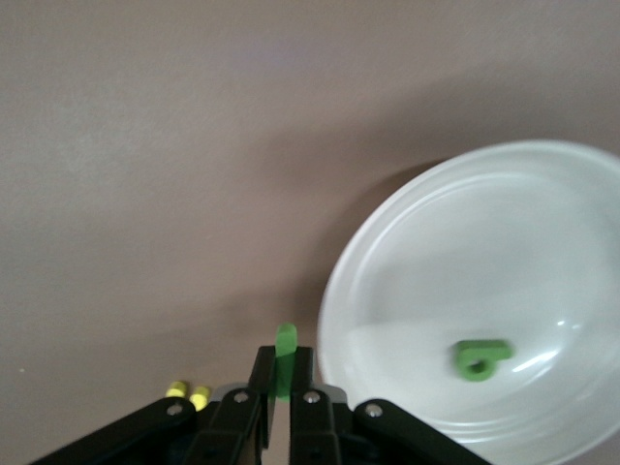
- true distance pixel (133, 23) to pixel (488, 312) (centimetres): 24
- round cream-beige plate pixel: (543, 252)
